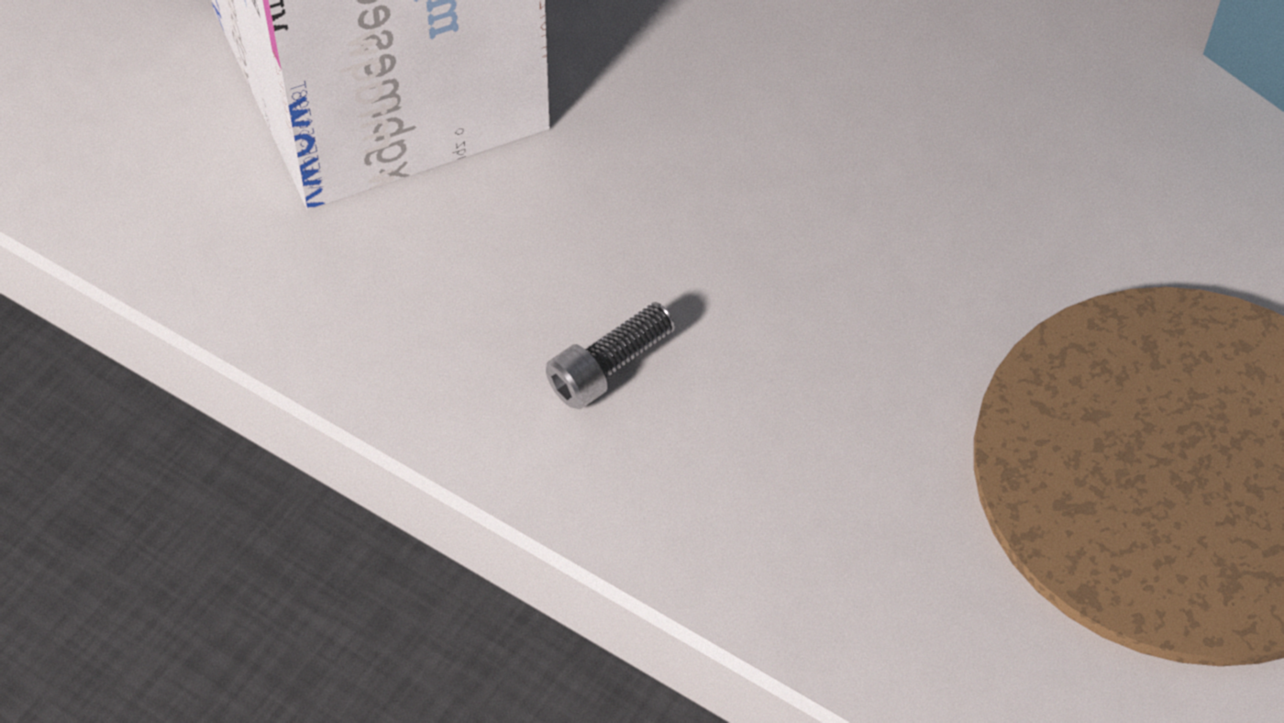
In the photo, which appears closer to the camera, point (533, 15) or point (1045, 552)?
point (1045, 552)

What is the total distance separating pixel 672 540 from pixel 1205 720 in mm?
112

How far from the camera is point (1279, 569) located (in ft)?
1.446

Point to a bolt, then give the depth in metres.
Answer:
(605, 356), 0.462 metres

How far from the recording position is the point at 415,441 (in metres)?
0.461

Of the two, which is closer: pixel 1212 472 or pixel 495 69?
pixel 1212 472

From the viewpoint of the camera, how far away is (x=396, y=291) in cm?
48.3

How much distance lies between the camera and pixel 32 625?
1.423m

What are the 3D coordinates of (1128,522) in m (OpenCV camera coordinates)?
(0.100, 0.033, 0.447)

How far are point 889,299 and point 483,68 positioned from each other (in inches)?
4.10

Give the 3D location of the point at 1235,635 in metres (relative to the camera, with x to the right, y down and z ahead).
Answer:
(0.118, 0.055, 0.432)

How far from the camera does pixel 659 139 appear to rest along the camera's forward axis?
1.671 ft

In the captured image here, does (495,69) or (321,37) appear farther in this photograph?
(495,69)

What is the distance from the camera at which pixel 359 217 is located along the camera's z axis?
1.624ft

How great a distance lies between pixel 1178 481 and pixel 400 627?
1.021 metres

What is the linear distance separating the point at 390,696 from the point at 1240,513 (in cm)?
100.7

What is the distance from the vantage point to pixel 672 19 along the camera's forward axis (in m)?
0.531

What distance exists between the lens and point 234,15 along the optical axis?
49.7cm
